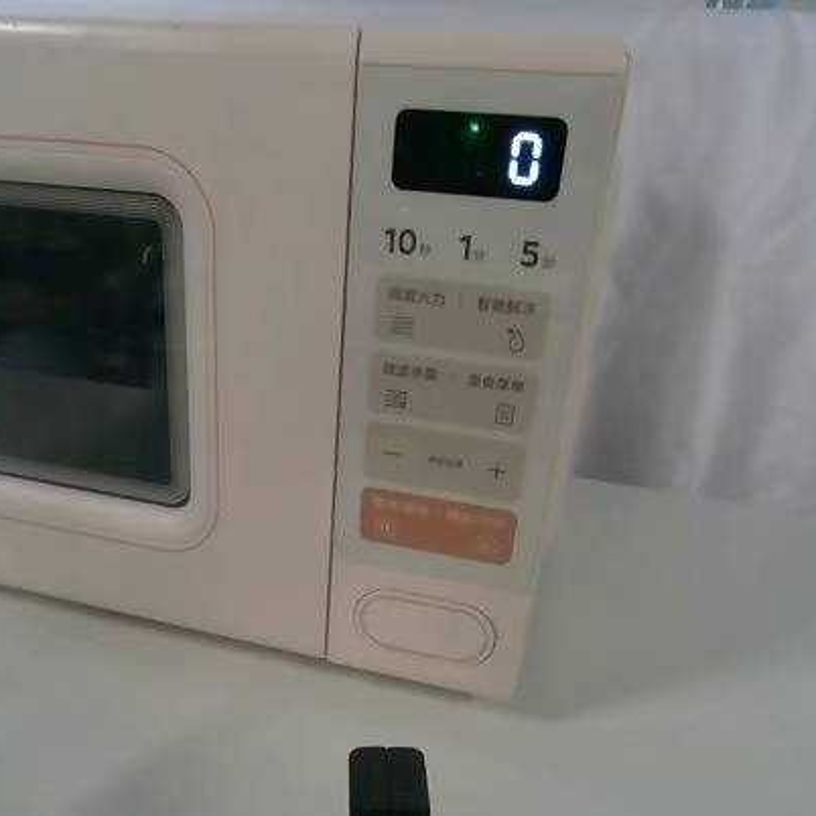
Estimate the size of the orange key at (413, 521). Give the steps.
Actual span ≈ 6.0 cm
Edge pixels: (359, 512), (515, 539)
Span in pixels = √((515 - 359)² + (539 - 512)²) = 158 px
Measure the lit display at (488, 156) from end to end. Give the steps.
Actual span ≈ 5.2 cm
Edge pixels: (395, 151), (563, 160)
Span in pixels = √((563 - 395)² + (160 - 151)²) = 168 px
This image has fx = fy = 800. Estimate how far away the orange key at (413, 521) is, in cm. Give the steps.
Depth = focal length · actual span / span in pixels = 800 · 6.0 / 158 = 30.4 cm
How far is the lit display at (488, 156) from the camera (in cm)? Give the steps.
Depth = focal length · actual span / span in pixels = 800 · 5.2 / 168 = 24.8 cm
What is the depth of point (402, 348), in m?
0.279
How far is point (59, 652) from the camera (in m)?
0.360
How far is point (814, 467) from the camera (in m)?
0.605
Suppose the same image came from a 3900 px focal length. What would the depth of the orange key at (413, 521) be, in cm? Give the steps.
Depth = focal length · actual span / span in pixels = 3900 · 6.0 / 158 = 148.1 cm
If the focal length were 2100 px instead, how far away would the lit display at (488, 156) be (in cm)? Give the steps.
Depth = focal length · actual span / span in pixels = 2100 · 5.2 / 168 = 65.0 cm
